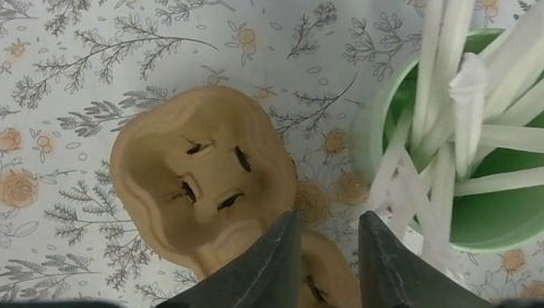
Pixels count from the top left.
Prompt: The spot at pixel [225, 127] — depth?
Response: 12.7 in

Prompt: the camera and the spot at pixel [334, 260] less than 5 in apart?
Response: nope

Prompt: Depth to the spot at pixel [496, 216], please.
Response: 8.9 in

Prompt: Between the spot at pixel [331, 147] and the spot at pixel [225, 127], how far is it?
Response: 3.6 in

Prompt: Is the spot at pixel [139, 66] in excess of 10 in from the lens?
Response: yep

